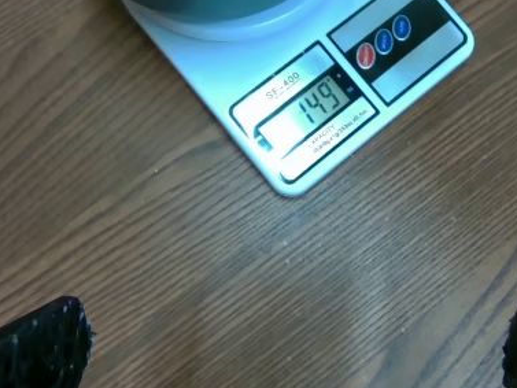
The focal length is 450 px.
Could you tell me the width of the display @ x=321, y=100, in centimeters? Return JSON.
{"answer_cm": 2.1}

